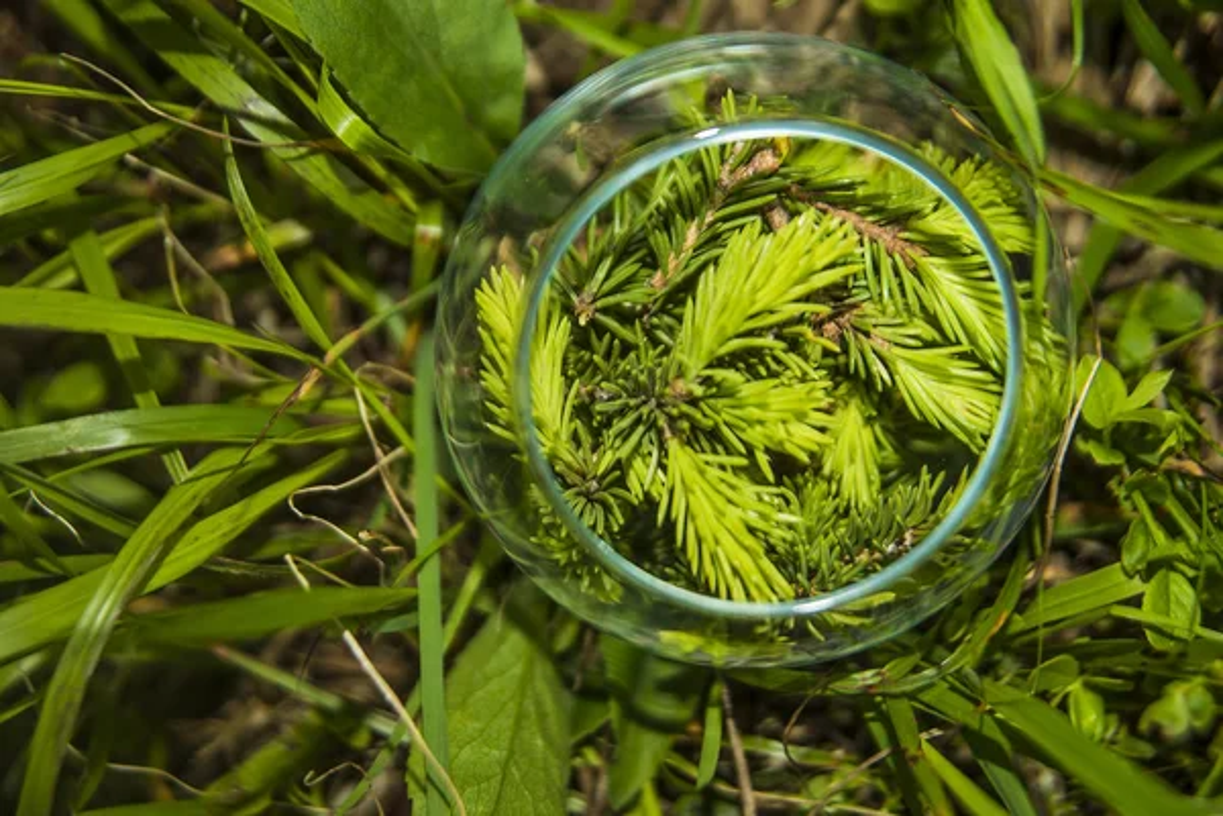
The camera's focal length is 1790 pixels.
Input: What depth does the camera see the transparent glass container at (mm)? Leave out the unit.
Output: 266
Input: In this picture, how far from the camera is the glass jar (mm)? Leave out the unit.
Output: 275
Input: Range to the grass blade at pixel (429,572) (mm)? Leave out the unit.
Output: 309
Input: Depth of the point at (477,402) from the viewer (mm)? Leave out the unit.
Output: 290
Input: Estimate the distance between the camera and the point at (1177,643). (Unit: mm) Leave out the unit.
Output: 304
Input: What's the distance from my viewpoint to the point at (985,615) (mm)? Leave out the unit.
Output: 308
